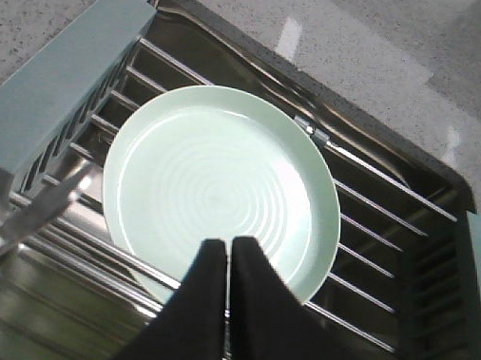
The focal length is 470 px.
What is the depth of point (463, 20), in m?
0.746
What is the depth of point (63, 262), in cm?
29.0
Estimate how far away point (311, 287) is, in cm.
34.2
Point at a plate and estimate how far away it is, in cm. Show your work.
Position in the image: (207, 162)
Endpoints: (104, 165), (338, 208)
Apparent size = sqrt((338 - 104)^2 + (208 - 165)^2) = 238 px
Physical size ≈ 18.6 cm
Depth = focal length * physical size / apparent size = 470 * 18.6 / 238 = 36.7 cm
